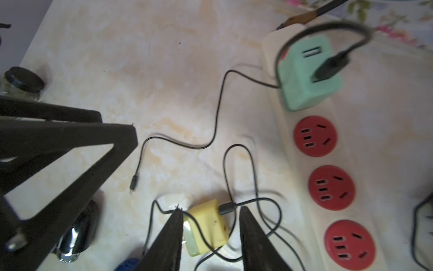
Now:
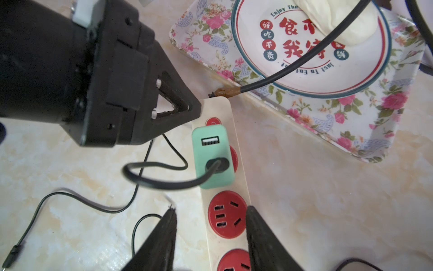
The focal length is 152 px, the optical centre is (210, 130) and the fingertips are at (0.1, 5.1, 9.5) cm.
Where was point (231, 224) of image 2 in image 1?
[319, 144]
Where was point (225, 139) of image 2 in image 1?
[328, 48]
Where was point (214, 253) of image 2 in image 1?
[302, 169]
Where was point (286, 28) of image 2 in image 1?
out of view
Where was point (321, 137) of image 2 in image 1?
[425, 49]
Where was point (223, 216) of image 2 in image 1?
[310, 138]
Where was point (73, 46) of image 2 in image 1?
out of view
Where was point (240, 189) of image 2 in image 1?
[328, 113]
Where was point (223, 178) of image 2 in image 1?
[327, 87]
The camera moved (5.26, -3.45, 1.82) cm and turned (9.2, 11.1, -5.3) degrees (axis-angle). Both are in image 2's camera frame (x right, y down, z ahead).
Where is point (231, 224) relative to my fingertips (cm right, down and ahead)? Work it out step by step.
Match in image 1: (319, 144)
Lens distortion: small, but non-square pixels can throw off triangulation
Depth by eye ≈ 13.8 cm
Right of the camera ≈ 1.9 cm
Down from the camera ≈ 8.0 cm
Offset = (right, down, depth) − fingertips = (1.9, 8.0, 13.8) − (0.1, 5.1, 9.5) = (1.8, 2.9, 4.3) cm
Between the fingers? no
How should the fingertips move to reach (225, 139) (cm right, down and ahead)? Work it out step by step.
Match in image 1: (328, 48)
Lens distortion: small
Without the rotation = (328, 48) rotated by (-9.2, -11.1, 5.3) degrees = (286, 92)
Parallax in x = 286 − 225 = 61 px
Pixels from centre = 286 − 210 = 76 px
Depth = (focal length × move right − pixels from centre × move ahead) ÷ parallax = (152 × 5.26 − 76 × 1.82) ÷ 61 = (799.52 − 138.32) ÷ 61 = 661.2 ÷ 61 = 10.8 cm
Right of the camera = (x − centre x) × depth ÷ focal length = (225 − 210) × 10.8 ÷ 152 = 1.1 cm
Down from the camera = (y − centre y) × depth ÷ focal length = (139 − 130) × 10.8 ÷ 152 = 0.6 cm
Offset = (right, down, depth) − fingertips = (1.1, 0.6, 10.8) − (0.1, 5.1, 9.5) = (1.0, -4.5, 1.3) cm
Between the fingers? no
